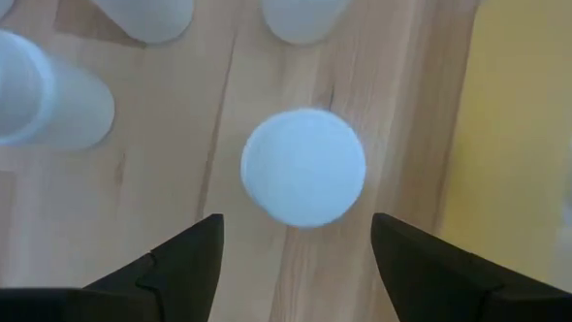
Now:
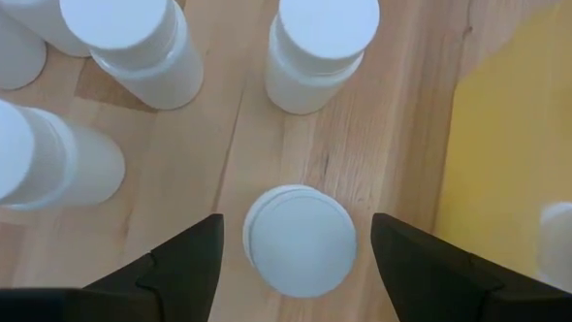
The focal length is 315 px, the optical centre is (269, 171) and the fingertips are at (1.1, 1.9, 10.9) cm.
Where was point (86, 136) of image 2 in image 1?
[70, 72]
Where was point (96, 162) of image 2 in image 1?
[81, 98]
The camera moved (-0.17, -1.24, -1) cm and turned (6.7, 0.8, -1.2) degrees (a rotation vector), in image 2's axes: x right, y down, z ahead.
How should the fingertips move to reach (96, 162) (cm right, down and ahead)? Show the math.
Same point in image 1: (81, 98)
Lens distortion: small
Without the rotation = (81, 98) rotated by (-6.7, -0.8, 1.2) degrees = (80, 132)
Disparity in y = 132 - 162 = -30 px
Pixels from centre = 132 - 171 = -39 px
Depth = (focal length × move down - pixels from centre × move ahead) / disparity = (315 × (-1.24) - (-39) × (-1)) / (-30) = (-390.6 - 39) / (-30) = -429.6 / (-30) = 14.3 cm
Right of the camera = (x - centre x) × depth / focal length = (96 - 269) × 14.3 / 315 = -7.9 cm
Down from the camera = (y - centre y) × depth / focal length = (162 - 171) × 14.3 / 315 = -0.4 cm
Offset = (right, down, depth) - fingertips = (-7.9, -0.4, 14.3) - (1.1, 1.9, 10.9) = (-9.0, -2.3, 3.4) cm
Would closing now pinch that exact spot? no
